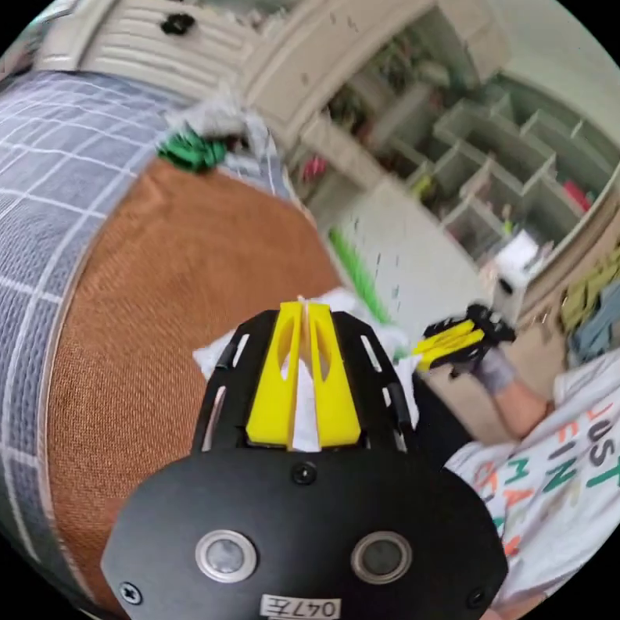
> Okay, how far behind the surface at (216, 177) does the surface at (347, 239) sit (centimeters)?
163 cm
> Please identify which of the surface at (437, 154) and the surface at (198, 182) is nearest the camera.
the surface at (198, 182)
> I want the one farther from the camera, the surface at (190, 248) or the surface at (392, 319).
the surface at (392, 319)
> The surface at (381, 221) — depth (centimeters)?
207 cm
